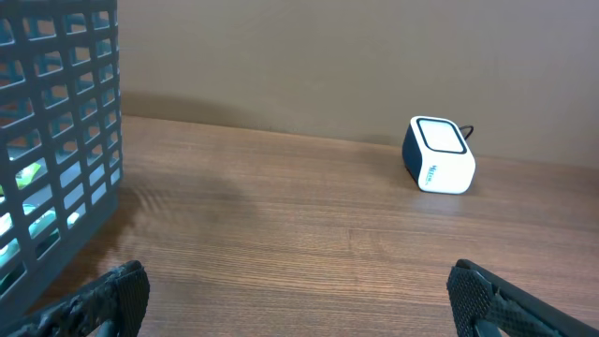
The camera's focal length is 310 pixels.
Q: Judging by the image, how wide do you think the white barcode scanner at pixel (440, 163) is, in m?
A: Around 0.113 m, I'd say.
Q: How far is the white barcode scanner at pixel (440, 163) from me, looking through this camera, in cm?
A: Looks like 47.0 cm.
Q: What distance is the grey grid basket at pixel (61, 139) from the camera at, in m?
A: Approximately 0.239 m.
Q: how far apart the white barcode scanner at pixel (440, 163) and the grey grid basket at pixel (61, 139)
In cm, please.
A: About 46.9 cm apart.
